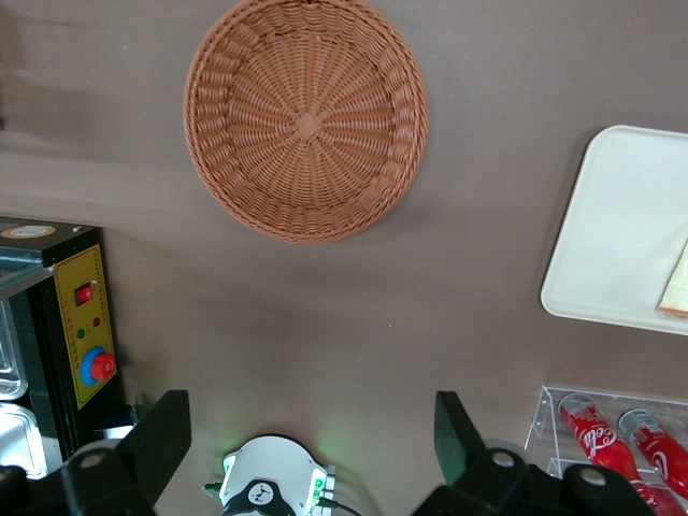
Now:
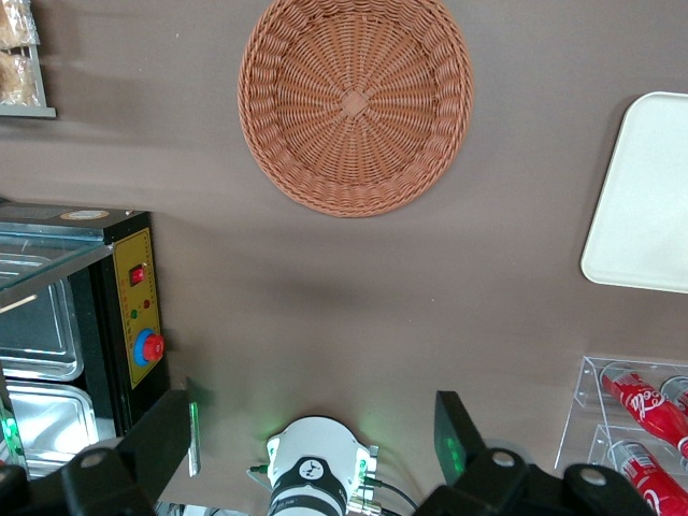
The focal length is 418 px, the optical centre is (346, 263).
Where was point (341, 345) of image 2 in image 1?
[297, 367]
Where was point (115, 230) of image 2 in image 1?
[56, 251]
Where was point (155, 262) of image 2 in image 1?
[107, 279]
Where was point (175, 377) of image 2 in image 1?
[130, 393]
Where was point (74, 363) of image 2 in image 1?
[18, 382]
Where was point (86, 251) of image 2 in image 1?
[24, 273]
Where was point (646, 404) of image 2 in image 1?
[597, 442]
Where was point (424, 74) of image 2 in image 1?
[380, 98]
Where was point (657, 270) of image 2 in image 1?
[617, 304]
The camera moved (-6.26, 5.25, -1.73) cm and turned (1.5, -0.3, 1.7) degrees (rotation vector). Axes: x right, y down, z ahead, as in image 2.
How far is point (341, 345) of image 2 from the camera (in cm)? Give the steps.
In image 1: (297, 367)
Lens distortion: small
Without the rotation = (297, 367) rotated by (-1.5, 0.3, -1.7) degrees = (302, 380)
Shift in x = 302 − 341 = -39 px
Pixels from centre = 302 − 346 = -44 px
Depth = (focal length × move right − pixels from centre × move ahead) / shift = (418 × (-6.26) − (-44) × (-1.73)) / (-39) = (-2616.68 − 76.12) / (-39) = -2692.8 / (-39) = 69.0 cm
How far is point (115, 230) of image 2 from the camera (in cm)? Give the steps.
In image 1: (56, 251)
Lens distortion: small
Without the rotation = (56, 251) rotated by (-1.5, 0.3, -1.7) degrees = (59, 271)
Shift in x = 59 − 115 = -56 px
Pixels from centre = 59 − 346 = -287 px
Depth = (focal length × move right − pixels from centre × move ahead) / shift = (418 × (-6.26) − (-287) × (-1.73)) / (-56) = (-2616.68 − 496.51) / (-56) = -3113.19 / (-56) = 55.6 cm
